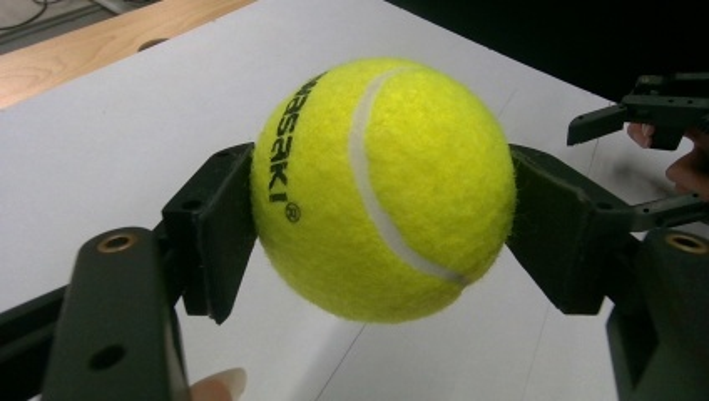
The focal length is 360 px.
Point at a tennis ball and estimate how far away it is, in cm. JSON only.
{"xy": [382, 174], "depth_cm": 7.4}
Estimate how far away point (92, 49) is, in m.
0.356
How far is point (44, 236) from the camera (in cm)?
21.0
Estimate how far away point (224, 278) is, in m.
0.081
